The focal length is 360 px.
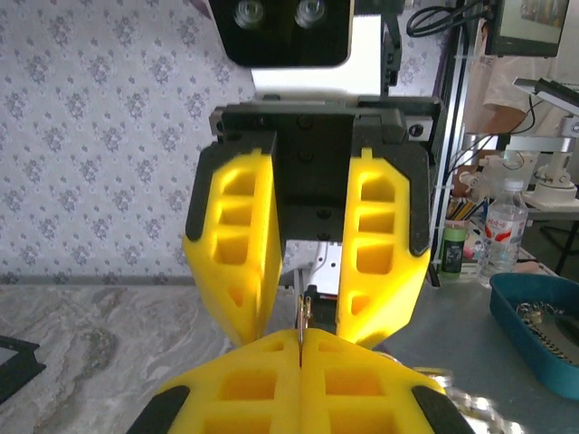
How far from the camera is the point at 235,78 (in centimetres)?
67.0

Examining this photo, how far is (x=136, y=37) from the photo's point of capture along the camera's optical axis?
64.1 centimetres

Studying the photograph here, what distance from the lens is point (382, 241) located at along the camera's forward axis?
106 mm

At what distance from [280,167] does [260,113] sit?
24 millimetres

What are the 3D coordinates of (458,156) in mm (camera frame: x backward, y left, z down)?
(-687, -320, -118)

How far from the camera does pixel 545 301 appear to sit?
2.125 feet

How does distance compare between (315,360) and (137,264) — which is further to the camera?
(137,264)

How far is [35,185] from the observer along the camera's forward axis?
0.738 metres

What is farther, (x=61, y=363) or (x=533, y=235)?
(x=533, y=235)

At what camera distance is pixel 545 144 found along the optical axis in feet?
2.188

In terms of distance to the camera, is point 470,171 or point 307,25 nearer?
point 307,25

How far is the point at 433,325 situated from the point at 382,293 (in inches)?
23.57

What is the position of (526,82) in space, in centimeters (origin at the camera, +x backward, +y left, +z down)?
(-52.5, -34.7, -20.2)

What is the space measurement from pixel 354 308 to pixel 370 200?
4.0 centimetres

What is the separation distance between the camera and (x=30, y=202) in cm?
75.1

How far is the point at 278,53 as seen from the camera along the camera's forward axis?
0.122 meters

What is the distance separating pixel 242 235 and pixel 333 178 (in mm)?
56
